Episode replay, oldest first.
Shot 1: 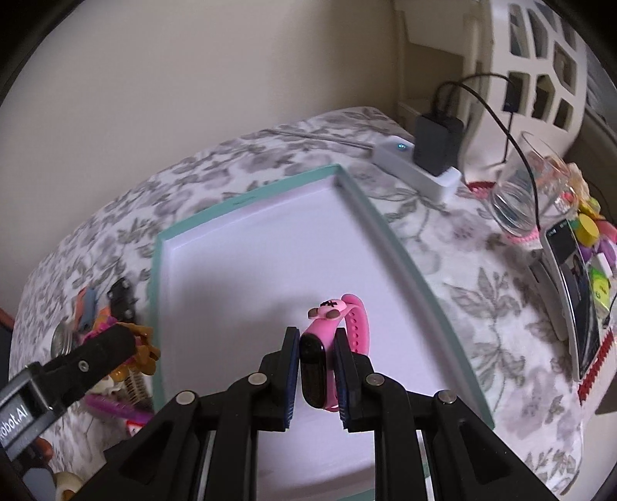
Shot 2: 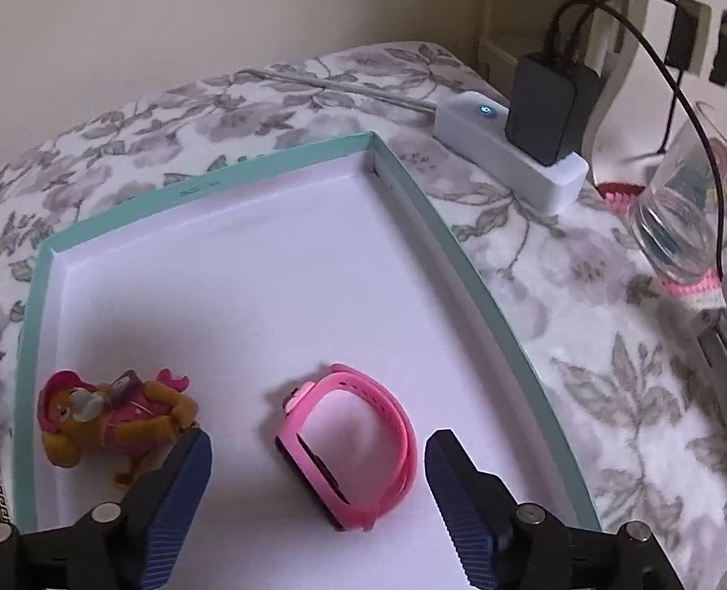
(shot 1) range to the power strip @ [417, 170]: 23.8 cm
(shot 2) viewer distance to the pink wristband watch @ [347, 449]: 15.7 cm
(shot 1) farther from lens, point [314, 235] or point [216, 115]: point [216, 115]
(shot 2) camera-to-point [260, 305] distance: 19.9 cm
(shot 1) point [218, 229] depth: 26.1 cm
